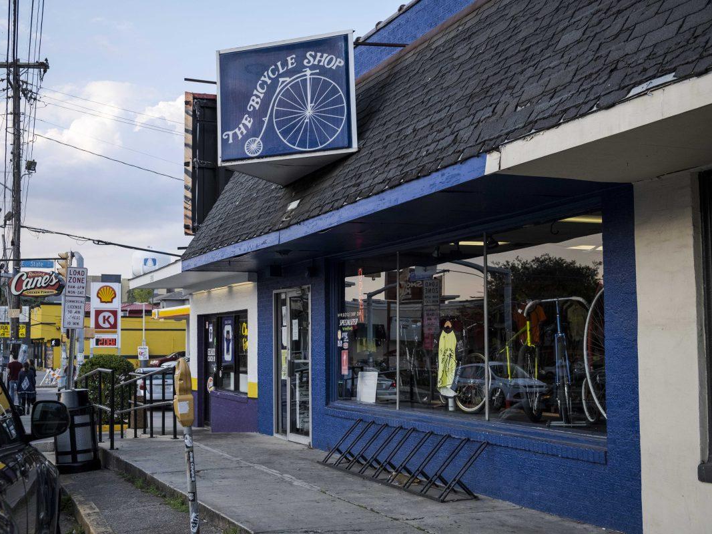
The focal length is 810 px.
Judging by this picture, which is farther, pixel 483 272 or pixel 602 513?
pixel 483 272

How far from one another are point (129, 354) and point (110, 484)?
42.8m

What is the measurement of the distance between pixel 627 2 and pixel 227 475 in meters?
6.45

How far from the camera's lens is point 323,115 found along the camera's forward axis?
9.85 metres

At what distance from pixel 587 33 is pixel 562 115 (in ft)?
3.55

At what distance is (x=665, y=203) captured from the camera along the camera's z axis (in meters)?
6.09

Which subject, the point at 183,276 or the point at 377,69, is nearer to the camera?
the point at 377,69

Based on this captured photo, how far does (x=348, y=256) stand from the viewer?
1127 centimetres

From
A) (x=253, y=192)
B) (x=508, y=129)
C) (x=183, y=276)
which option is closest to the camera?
(x=508, y=129)

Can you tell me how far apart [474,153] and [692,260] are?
1801 millimetres

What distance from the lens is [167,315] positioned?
2692 cm

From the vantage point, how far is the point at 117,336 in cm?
1667

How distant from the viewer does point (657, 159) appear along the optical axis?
18.4ft

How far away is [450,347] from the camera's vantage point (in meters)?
9.14

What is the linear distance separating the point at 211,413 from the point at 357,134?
29.0 ft

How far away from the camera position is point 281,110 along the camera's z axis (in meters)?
10.2

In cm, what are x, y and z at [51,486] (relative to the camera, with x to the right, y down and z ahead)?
(-164, 118, 433)

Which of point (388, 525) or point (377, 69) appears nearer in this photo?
point (388, 525)

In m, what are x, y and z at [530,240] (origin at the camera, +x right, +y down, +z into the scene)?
(1.72, -0.26, 7.96)

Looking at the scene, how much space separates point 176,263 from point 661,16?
39.0 feet

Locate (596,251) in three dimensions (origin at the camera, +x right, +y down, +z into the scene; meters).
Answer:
(2.09, -0.13, 7.04)

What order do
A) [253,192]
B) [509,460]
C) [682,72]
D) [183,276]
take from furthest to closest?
[183,276], [253,192], [509,460], [682,72]

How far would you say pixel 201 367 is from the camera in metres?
17.3
